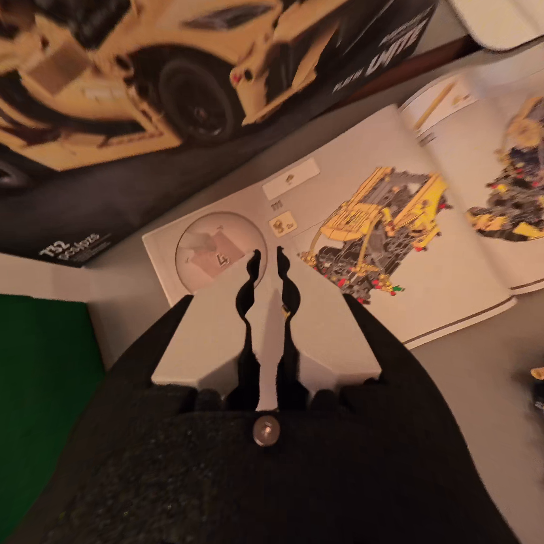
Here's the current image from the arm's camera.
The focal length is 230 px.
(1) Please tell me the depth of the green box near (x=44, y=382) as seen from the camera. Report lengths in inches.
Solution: Roughly 5.8 in from the viewpoint.
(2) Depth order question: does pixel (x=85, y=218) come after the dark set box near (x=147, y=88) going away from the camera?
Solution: yes
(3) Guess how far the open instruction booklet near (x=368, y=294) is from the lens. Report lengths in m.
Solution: Looks like 0.195 m.
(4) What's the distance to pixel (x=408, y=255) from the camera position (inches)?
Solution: 7.2 in, roughly.
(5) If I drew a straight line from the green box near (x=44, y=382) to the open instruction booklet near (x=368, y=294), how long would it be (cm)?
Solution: ~23.9 cm
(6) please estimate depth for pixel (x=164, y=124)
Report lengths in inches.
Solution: Close to 5.6 in.
